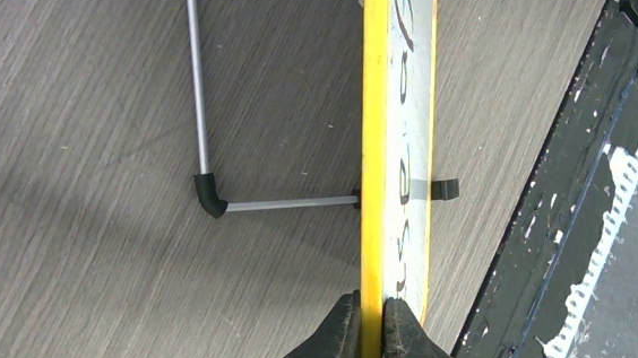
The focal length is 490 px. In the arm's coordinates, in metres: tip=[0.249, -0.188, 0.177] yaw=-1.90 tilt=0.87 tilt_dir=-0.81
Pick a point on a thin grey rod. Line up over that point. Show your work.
Thin grey rod: pixel (203, 134)
Where the gripper would land: (241, 246)
Error right in the image ≈ -0.021 m
Error up in the image ≈ 0.064 m
Image right, in the arm's axes = (cos(yaw), sin(yaw)) = (cos(-1.90), sin(-1.90)) = (-0.323, -0.946)
Image up, in the arm's axes = (-sin(yaw), cos(yaw)) = (0.946, -0.323)
Move = error right * image right + error up * image up = -0.021 * (-0.323, -0.946) + 0.064 * (0.946, -0.323) = (0.067, -0.001) m
Target = tip + move = (0.249, -0.188) + (0.067, -0.001) = (0.316, -0.189) m
Distance to move = sqrt(0.067^2 + (-0.001)^2) = 0.067 m
Lined up before moving (within 0.02 m)? 0.067 >= 0.02, so no
